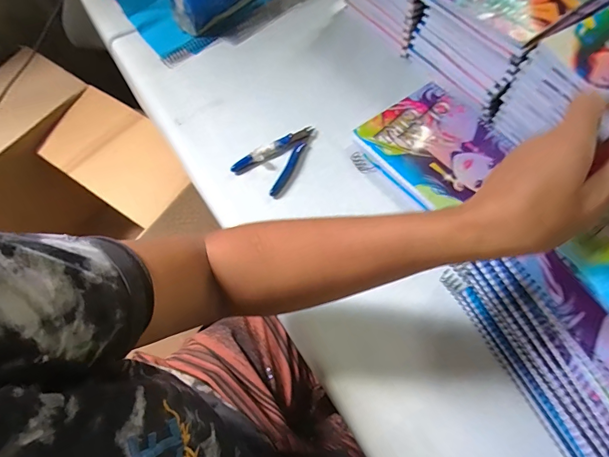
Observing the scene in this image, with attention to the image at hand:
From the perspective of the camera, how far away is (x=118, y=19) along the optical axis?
63.5 cm

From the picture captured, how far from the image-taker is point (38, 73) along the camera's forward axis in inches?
28.35

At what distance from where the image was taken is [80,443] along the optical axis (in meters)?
0.188

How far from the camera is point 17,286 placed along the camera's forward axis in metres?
0.182

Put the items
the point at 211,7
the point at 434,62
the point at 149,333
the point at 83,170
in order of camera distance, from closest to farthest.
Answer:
the point at 149,333, the point at 434,62, the point at 211,7, the point at 83,170

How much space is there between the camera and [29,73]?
0.708m

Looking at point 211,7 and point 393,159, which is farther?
point 211,7

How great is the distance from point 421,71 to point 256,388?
1.671 feet

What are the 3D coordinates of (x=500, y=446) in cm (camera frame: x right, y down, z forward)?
(17.3, 19.2, 33.6)

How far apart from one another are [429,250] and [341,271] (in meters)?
0.061

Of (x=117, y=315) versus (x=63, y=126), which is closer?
(x=117, y=315)

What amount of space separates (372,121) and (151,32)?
0.415m

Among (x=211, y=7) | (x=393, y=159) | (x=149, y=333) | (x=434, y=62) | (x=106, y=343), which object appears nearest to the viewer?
(x=106, y=343)

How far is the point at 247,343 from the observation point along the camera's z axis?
536 mm

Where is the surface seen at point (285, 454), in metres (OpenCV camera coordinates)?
(-0.022, 0.255, 0.427)

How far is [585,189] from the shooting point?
0.751 feet

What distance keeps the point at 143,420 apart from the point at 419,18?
570 millimetres

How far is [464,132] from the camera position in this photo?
19.32 inches

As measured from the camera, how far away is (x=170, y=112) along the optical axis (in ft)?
1.772

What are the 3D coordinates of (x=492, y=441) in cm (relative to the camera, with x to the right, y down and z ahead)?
(16.7, 18.9, 33.8)

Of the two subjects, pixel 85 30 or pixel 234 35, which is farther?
pixel 85 30

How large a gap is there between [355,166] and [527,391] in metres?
0.303

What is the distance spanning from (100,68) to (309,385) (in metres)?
0.784
